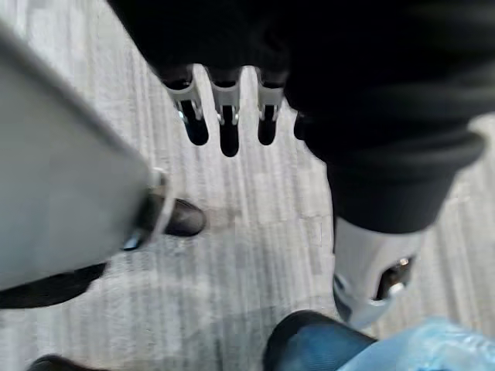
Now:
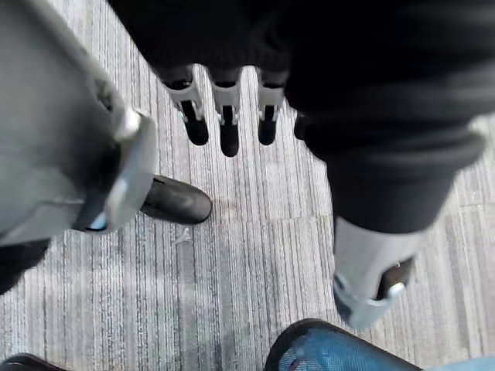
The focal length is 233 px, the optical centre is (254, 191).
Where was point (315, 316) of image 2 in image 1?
[306, 309]
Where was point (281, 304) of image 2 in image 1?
[275, 301]
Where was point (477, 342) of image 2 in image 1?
[471, 329]
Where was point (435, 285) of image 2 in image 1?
[423, 276]
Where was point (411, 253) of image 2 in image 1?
on the gripper
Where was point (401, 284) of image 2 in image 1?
on the gripper
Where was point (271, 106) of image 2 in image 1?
on the gripper
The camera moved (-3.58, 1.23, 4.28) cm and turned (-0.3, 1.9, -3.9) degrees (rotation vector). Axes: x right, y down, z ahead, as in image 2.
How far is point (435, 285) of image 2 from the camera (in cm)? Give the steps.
In image 1: (423, 276)
Lens distortion: small
Corrected for the turn = (423, 276) rotated by (0.3, -1.9, 3.9) degrees = (405, 283)
Parallax in x = 405 - 435 = -30 px
Pixels from centre = 405 - 254 = 151 px
Depth = (focal length · move right - pixels from centre · move ahead) / parallax = (233 · (-3.58) - 151 · 4.28) / (-30) = (-834.14 - 646.28) / (-30) = -1480.42 / (-30) = 49.3 cm
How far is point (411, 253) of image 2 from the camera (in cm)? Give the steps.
In image 1: it moves with the camera, so can't triangulate
Depth ≈ 6.3 cm
